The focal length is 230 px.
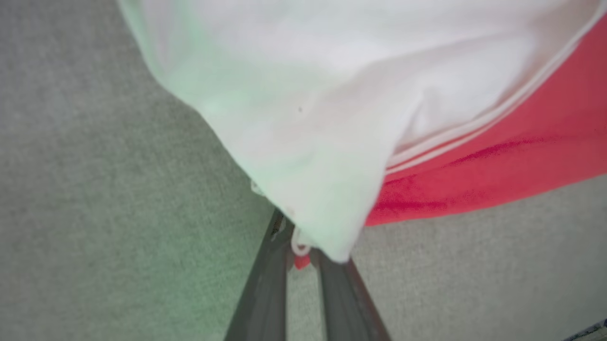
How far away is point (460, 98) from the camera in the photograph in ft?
0.29

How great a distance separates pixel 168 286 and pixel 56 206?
0.175 feet

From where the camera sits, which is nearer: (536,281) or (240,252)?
(240,252)

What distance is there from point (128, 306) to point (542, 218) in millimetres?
196

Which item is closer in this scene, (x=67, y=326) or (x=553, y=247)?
(x=67, y=326)

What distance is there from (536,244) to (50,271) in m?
0.23

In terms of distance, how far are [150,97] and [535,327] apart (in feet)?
0.80

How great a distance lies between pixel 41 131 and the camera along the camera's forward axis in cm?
8.2

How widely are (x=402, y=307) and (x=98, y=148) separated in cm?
15.0

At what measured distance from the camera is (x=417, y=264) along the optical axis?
0.351ft

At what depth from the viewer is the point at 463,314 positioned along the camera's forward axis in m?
0.12

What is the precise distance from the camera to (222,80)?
0.259ft

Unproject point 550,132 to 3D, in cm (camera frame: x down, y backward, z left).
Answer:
(-1.3, -9.6, -11.1)

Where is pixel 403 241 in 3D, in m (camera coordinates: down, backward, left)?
(0.036, -0.103, -0.046)

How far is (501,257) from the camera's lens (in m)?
0.11

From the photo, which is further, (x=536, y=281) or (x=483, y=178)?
(x=536, y=281)

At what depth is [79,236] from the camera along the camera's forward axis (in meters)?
0.09

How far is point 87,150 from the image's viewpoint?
0.08m

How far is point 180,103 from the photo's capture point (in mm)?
85

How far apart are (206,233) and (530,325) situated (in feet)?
0.65

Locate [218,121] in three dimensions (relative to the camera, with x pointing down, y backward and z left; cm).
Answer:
(-1.4, -8.0, 2.8)
